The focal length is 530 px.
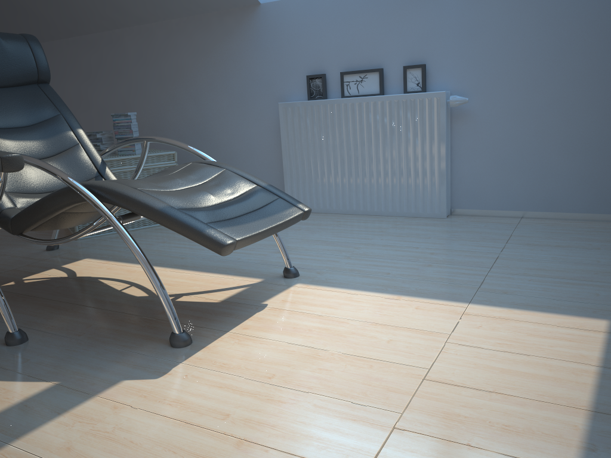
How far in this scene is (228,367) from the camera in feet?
5.37

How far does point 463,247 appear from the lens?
2739 mm

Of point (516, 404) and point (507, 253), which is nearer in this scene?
point (516, 404)

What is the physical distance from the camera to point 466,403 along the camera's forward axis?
136cm

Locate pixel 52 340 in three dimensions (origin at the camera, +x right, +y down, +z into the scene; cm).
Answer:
(-92, 41, 192)

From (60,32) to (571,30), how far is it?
4.15 metres

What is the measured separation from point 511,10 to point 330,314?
2.21 m

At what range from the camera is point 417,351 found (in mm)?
1655

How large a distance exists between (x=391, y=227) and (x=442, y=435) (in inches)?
82.9

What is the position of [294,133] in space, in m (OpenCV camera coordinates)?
(-0.08, -0.68, 3.79)

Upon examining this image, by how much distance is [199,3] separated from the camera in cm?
395

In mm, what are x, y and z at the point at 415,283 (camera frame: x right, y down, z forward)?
(470, 233, 2260)

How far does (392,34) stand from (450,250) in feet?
5.08

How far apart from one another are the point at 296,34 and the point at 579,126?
195 cm

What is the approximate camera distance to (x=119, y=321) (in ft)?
6.75

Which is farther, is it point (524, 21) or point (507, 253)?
point (524, 21)

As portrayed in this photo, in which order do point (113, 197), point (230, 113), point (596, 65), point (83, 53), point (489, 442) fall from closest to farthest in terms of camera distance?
1. point (489, 442)
2. point (113, 197)
3. point (596, 65)
4. point (230, 113)
5. point (83, 53)

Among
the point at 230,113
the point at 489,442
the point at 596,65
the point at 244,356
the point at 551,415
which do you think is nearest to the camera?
the point at 489,442

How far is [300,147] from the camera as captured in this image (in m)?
3.80

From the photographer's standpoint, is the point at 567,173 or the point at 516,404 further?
the point at 567,173

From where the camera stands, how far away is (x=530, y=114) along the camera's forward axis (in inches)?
124

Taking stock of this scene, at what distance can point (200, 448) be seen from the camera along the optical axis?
1.25m

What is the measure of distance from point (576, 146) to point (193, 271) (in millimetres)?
2282
